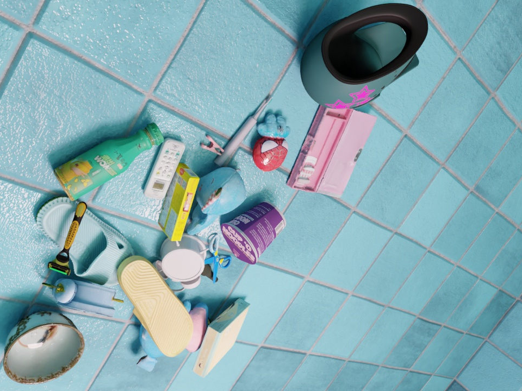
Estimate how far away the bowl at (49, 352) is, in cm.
103.9
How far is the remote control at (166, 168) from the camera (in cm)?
103.3
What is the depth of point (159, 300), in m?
1.07
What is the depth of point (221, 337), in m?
1.28
